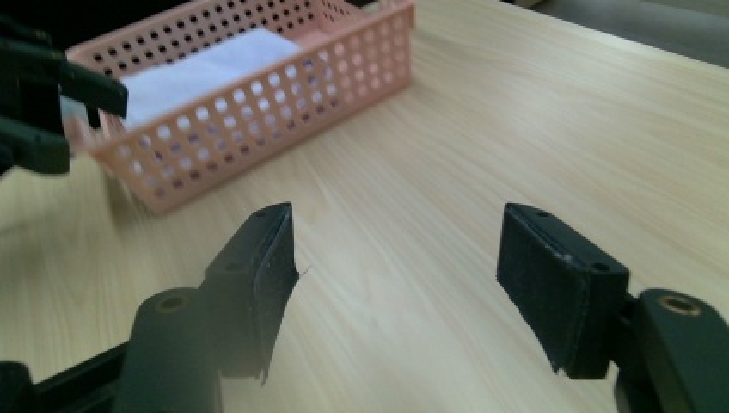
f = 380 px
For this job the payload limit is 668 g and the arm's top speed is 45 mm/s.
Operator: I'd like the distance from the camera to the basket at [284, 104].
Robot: about 314mm
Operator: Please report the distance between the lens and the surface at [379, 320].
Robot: about 224mm
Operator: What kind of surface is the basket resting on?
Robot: It is resting on a pale tabletop with a wood-grain look.
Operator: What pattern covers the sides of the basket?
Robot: Rows of small round holes
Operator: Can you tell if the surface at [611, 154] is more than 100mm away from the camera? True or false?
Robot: true
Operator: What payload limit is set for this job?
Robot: The payload limit is set at 668 g.
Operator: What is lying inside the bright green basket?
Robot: The basket is pink rather than green, and something white is lying inside it.
